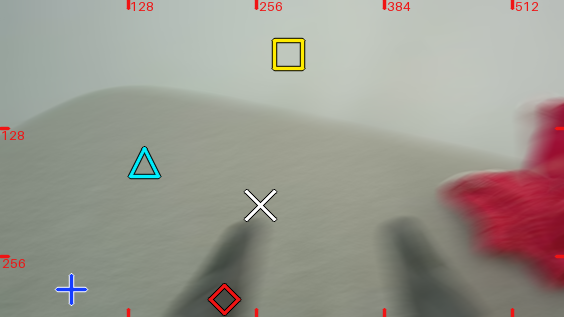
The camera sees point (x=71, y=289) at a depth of 185mm.
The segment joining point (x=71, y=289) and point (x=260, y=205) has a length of 132mm.
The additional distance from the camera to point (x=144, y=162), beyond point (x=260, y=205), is 42mm.
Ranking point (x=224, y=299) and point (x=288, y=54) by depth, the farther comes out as point (x=288, y=54).
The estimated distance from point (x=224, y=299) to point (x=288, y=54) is 590mm.
